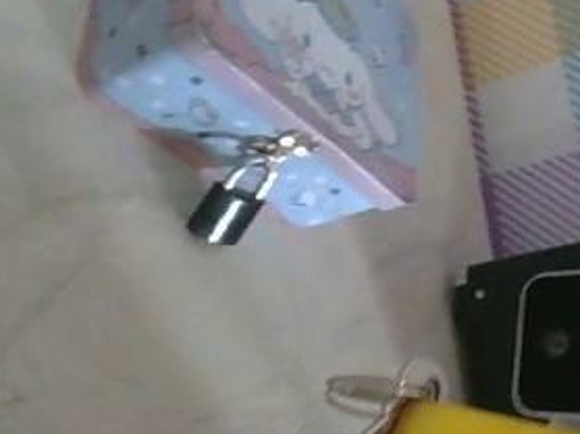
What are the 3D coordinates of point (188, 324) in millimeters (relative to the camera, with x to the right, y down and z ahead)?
(-48, 52, 392)

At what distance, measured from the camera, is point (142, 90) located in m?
0.37

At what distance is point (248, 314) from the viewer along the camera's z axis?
429 mm

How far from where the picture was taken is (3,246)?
1.062 ft

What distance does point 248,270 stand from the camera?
43.8 cm

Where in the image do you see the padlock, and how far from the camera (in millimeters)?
(227, 210), 401 millimeters

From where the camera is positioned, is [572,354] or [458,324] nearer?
[572,354]

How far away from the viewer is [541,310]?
0.23 m

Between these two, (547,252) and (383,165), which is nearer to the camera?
(383,165)

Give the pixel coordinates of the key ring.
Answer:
(377,391)

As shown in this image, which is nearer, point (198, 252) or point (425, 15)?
point (198, 252)

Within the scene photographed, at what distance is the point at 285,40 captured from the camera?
0.38 metres

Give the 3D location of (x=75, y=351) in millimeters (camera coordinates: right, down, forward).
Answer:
(-87, 56, 338)

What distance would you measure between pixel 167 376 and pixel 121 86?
131 mm

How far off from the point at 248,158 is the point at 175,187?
40mm

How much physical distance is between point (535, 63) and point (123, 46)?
0.51 metres

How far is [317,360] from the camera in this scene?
1.532 ft

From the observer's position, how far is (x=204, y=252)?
414 millimetres

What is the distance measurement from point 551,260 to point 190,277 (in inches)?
11.16
